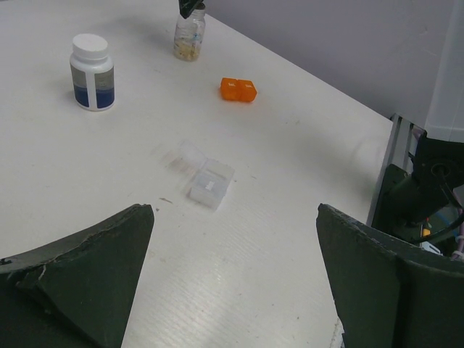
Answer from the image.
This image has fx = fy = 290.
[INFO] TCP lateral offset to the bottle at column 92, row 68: 17 centimeters left.
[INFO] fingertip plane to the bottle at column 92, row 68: 24 centimeters.
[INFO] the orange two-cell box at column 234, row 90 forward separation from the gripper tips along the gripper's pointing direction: 34 centimeters.
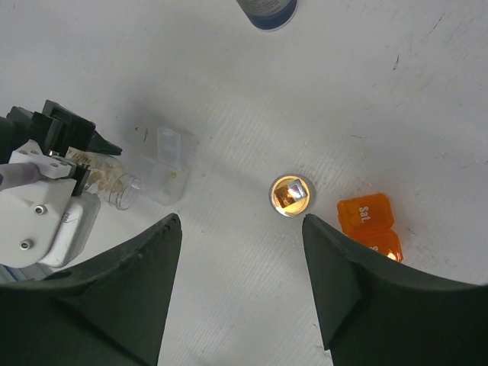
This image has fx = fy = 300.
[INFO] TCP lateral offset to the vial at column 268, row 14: 2 centimeters right.
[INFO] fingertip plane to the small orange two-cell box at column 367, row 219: 5 centimeters.
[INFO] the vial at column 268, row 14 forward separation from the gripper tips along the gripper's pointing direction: 20 centimeters.
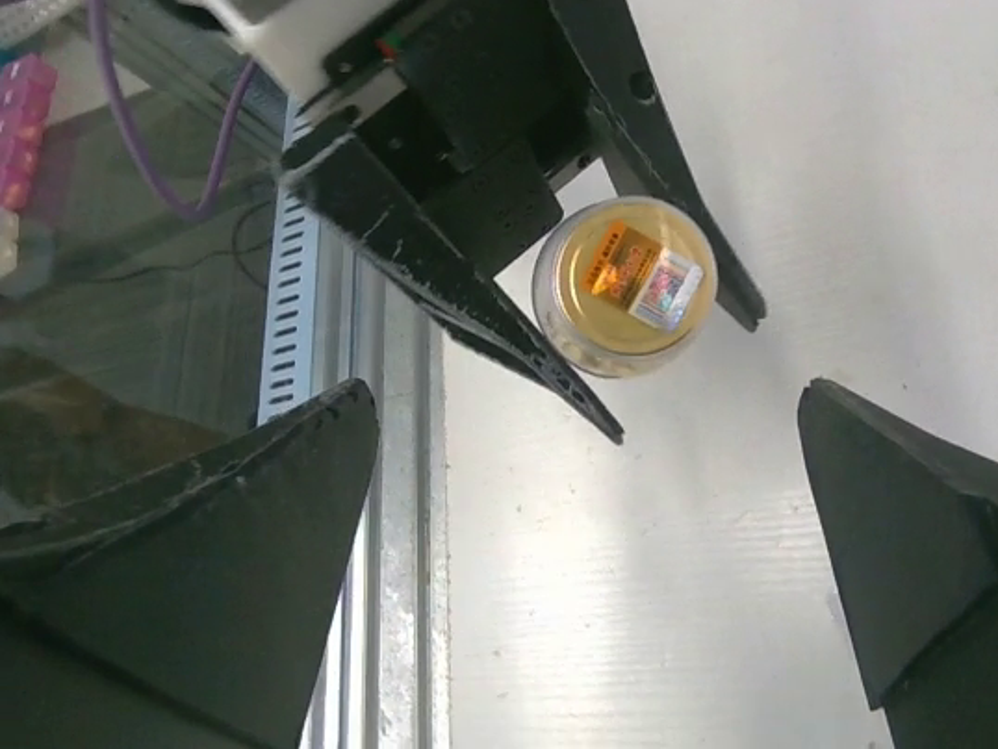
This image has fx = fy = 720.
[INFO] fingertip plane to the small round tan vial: 3 centimeters.
